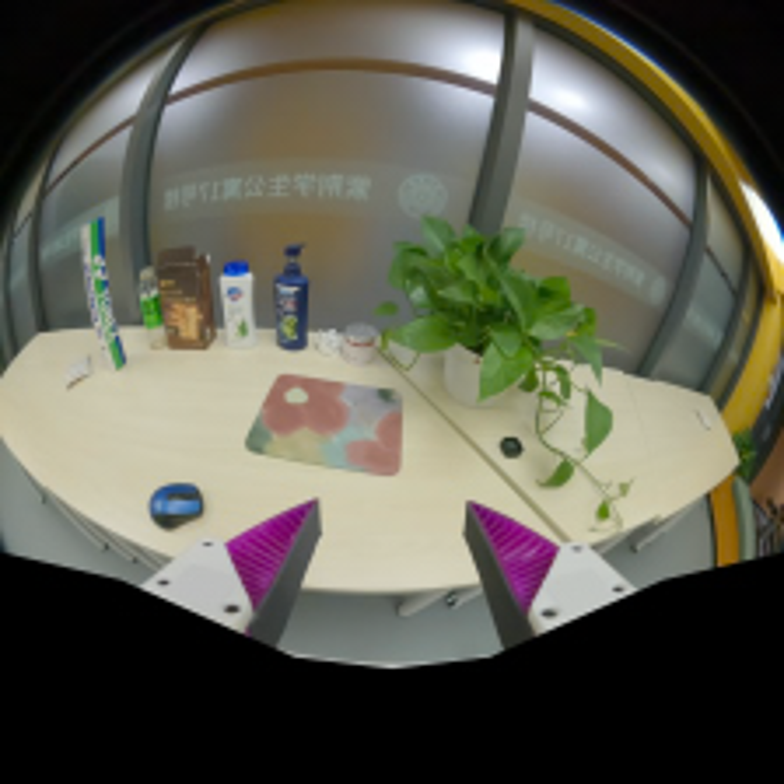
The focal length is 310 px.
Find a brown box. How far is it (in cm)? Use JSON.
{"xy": [183, 295], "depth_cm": 53.3}
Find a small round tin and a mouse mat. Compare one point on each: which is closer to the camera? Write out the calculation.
Small round tin: at (358, 341), depth ≈ 64.1 cm
Mouse mat: at (334, 425), depth ≈ 52.5 cm
Compare the depths: 52.5 < 64.1
Answer: mouse mat
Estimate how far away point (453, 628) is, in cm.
85.0
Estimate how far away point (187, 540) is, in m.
0.305
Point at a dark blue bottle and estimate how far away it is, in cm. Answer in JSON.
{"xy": [292, 292], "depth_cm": 58.6}
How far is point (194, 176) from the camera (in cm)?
51.3
